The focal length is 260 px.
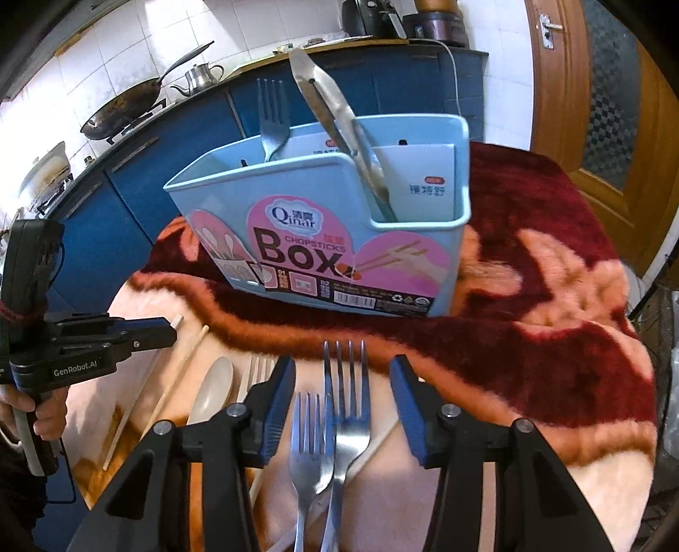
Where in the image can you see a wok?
[123, 111]

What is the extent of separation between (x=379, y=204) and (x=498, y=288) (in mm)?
113

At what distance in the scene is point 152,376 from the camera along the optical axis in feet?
0.564

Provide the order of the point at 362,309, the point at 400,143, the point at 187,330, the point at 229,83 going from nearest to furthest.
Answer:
the point at 400,143, the point at 362,309, the point at 187,330, the point at 229,83

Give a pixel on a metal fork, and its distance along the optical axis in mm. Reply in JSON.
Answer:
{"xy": [272, 119], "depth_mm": 138}

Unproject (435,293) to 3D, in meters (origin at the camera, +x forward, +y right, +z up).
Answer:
(0.143, 0.054, 0.001)

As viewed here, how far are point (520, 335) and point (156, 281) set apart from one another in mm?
352

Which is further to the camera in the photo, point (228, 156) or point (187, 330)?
point (187, 330)

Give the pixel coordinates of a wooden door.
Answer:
(603, 85)

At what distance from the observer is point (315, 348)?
160 millimetres

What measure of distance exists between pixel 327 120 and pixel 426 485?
7.86 inches

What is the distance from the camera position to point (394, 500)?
9.6 centimetres

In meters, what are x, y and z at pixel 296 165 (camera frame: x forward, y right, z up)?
(0.097, -0.018, 0.053)

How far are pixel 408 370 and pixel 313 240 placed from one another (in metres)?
0.078

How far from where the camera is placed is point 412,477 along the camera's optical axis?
0.336 ft

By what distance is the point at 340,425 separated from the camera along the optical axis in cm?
12.4

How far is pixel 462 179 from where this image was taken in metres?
0.118

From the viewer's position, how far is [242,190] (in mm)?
117

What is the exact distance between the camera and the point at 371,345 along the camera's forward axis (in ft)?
0.504

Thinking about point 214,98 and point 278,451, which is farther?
point 214,98
